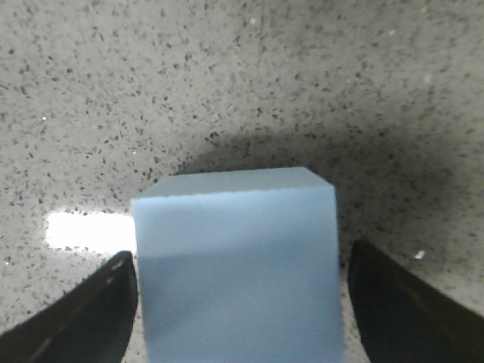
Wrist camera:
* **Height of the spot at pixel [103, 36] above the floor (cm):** 0
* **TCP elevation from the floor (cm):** 5
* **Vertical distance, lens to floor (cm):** 17
